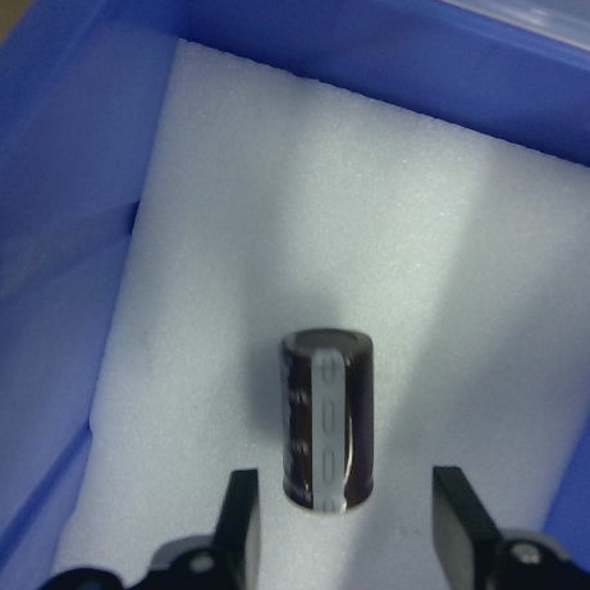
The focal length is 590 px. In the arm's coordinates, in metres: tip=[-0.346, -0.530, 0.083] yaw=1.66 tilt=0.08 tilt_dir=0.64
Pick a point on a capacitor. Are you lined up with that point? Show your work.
Capacitor: at (325, 362)
Where the gripper would land: (334, 446)
Gap right in the image ≈ -0.002 m
Gap up in the image ≈ 0.028 m
Image right, in the arm's axes = (cos(yaw), sin(yaw)) = (cos(1.66), sin(1.66)) = (-0.089, 0.996)
Image up, in the arm's axes = (-sin(yaw), cos(yaw)) = (-0.996, -0.089)
Move = gap right × image right + gap up × image up = -0.002 × (-0.089, 0.996) + 0.028 × (-0.996, -0.089) = (-0.028, -0.004) m
Goal = tip + move = (-0.346, -0.530) + (-0.028, -0.004) = (-0.374, -0.534) m
Length of the move = √((-0.028)² + (-0.004)²) = 0.028 m
Lined up (within 0.02 m)? 0.028 ≥ 0.02, so no
